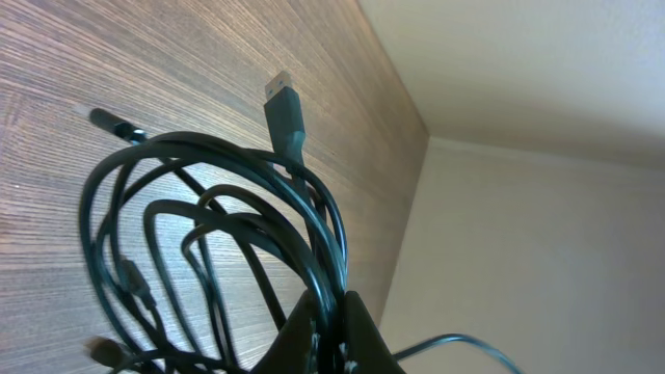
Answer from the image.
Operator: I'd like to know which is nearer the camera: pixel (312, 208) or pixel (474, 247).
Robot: pixel (312, 208)
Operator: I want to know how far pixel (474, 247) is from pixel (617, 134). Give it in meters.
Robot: 0.403
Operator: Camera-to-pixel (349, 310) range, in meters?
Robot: 0.078
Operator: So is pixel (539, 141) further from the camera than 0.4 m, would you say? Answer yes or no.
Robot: Yes.
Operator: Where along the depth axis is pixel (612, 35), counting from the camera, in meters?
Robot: 0.413
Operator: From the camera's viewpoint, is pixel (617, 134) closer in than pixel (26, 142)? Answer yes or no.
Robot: No.
